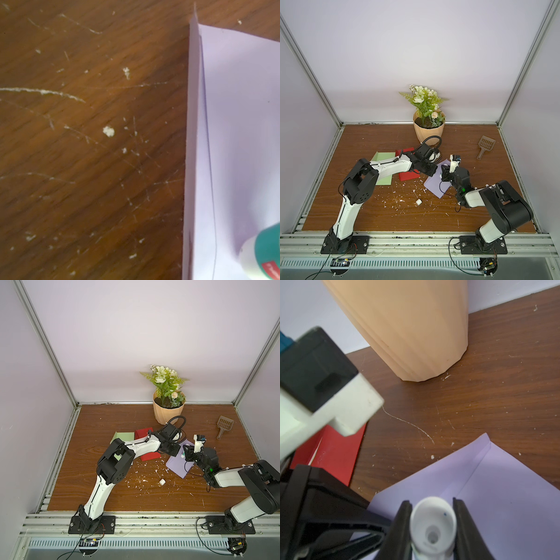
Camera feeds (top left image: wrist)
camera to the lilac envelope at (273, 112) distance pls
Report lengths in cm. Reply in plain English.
The distance from the camera to the lilac envelope at (273, 112) is 11.7 cm.
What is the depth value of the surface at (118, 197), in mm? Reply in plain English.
Looking through the camera, the surface at (118, 197) is about 106 mm away.
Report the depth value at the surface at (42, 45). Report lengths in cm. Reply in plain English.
From the lens, the surface at (42, 45) is about 11.2 cm away.
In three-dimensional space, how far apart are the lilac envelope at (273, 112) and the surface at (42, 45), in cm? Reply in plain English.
Measured in 3D, the distance from the lilac envelope at (273, 112) to the surface at (42, 45) is 11.9 cm.
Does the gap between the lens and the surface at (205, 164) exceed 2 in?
yes
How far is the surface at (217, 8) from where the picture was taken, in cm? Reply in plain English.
In this image, the depth of the surface at (217, 8) is roughly 12.2 cm.
